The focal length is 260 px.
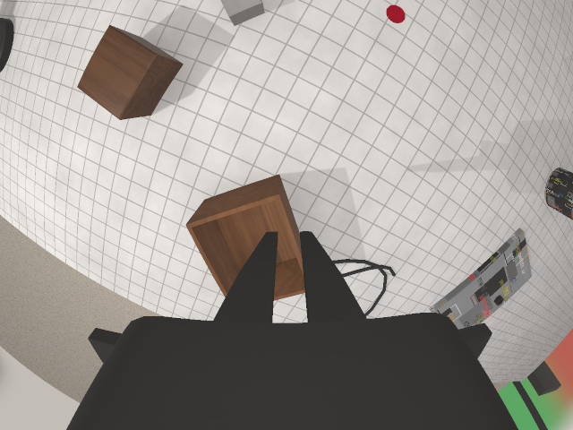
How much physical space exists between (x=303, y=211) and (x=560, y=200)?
38.4 centimetres

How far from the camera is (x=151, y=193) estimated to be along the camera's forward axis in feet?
0.849

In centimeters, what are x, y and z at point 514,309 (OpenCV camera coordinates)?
(46.2, 19.2, 36.5)

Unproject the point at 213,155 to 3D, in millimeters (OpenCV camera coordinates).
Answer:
(-71, -58, 245)

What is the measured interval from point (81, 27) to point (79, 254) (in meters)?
0.299

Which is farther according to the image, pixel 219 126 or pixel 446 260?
pixel 446 260

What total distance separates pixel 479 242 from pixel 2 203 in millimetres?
751

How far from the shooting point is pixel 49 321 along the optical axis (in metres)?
1.567

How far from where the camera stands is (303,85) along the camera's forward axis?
22.1cm

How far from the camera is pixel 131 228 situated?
10.84 inches

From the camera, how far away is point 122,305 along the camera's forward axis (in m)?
1.429

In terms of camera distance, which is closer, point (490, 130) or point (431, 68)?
point (431, 68)

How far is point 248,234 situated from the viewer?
10.90 inches

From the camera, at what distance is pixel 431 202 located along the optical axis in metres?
0.269

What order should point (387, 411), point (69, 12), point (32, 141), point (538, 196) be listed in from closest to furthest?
point (387, 411), point (69, 12), point (32, 141), point (538, 196)

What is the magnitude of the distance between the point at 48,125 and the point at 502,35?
0.567m

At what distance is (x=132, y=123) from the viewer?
22.8 cm
